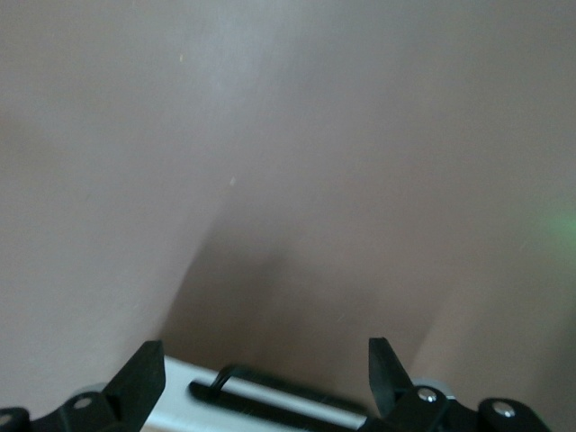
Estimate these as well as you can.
Can you tell how far the handle at pixel (x=280, y=396) is from the camera, in millimetres?
around 314 millimetres
what is distance of the surface at (x=64, y=350) to the camera
Measure in millimetres.
around 419 millimetres
Which one is less deep in the scene, the surface at (x=346, y=304) or the surface at (x=134, y=236)?
the surface at (x=134, y=236)
Less than 800 millimetres between the lens and the surface at (x=33, y=360)? Write 1 for yes and 0 for no.
1
Work out whether the surface at (x=16, y=222) or the surface at (x=530, y=116) is the more distant one.
the surface at (x=530, y=116)
